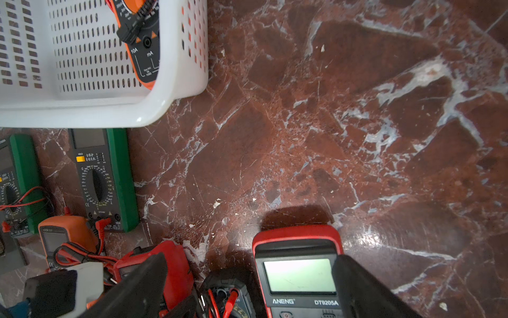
Spatially speaking, is the green-cased multimeter at (99, 146) on the right-hand side of the gripper?
=> no
Seen from the wrist camera, is moving the ANENG meter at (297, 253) toward the orange multimeter at (60, 229) a move to the right or to the left?
=> left
Looking at this wrist camera image, in which direction, left or right, would the basket at (69, 83) have to be shifted to sit in line with the gripper?
=> right
to bring the ANENG meter to the orange multimeter at (60, 229), closer to camera or farther from camera?
=> farther
To get the basket at (69, 83) to the green-cased multimeter at (99, 146), which way does it have to go in the frame: down or up?
=> down
To get the basket at (69, 83) onto the ANENG meter, is the required image direction down or up?
=> down
